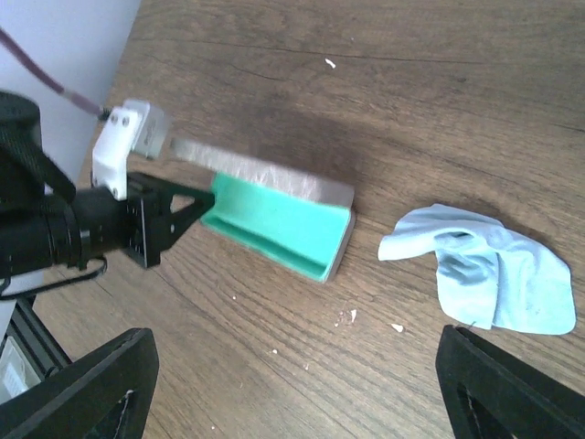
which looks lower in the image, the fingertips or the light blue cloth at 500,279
the fingertips
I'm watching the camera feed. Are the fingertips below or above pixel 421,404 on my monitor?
above
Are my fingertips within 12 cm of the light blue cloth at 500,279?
nope
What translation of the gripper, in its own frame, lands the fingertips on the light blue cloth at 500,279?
right 13.5 cm / down 6.3 cm / forward 12.4 cm
